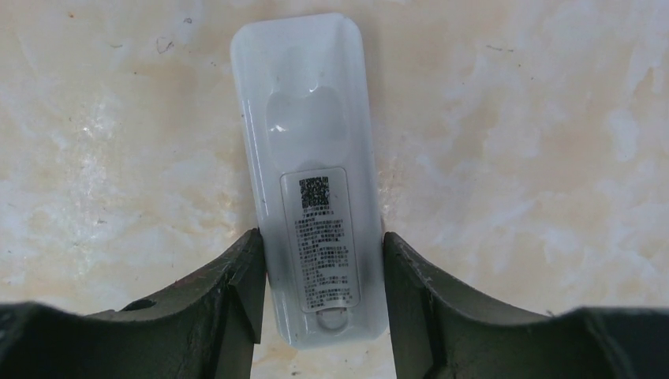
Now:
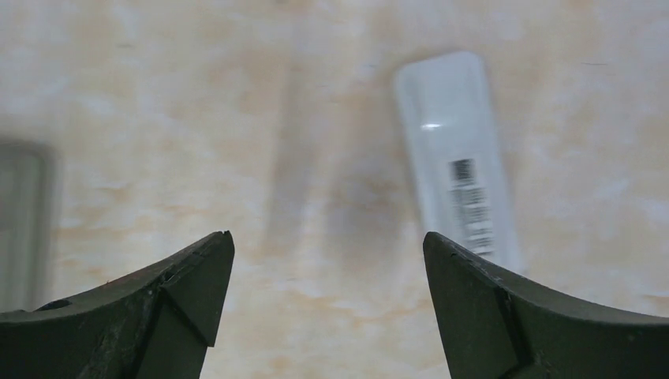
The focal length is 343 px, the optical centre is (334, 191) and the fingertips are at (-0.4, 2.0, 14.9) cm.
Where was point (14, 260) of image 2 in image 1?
out of view
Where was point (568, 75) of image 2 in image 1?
[470, 61]
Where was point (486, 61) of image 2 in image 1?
[363, 31]
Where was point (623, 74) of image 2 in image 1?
[534, 67]
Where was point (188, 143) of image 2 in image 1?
out of view
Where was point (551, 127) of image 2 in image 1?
[443, 131]
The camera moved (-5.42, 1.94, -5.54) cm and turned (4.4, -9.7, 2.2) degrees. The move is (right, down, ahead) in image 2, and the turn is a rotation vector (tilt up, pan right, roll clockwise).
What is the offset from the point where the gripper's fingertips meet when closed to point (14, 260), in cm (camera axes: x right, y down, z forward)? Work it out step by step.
Match in image 1: out of view, so can't triangulate
Depth ≈ 22.8 cm
Right of the camera ≈ -21.6 cm
Down from the camera ≈ 4.6 cm
Offset = (right, down, depth) - fingertips = (-21.6, 4.6, 22.8) - (-0.4, 2.0, 14.9) = (-21.2, 2.6, 7.9) cm
Between the fingers? no
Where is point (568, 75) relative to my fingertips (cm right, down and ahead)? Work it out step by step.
Match in image 1: (470, 61)
Lens distortion: small, but the point shifts too little to triangulate reliably
Depth ≈ 19.5 cm
Right of the camera ≈ 13.5 cm
Down from the camera ≈ -6.7 cm
Offset = (right, down, depth) - fingertips = (13.5, -6.7, 19.5) - (-0.4, 2.0, 14.9) = (13.9, -8.7, 4.6) cm
Between the fingers? no
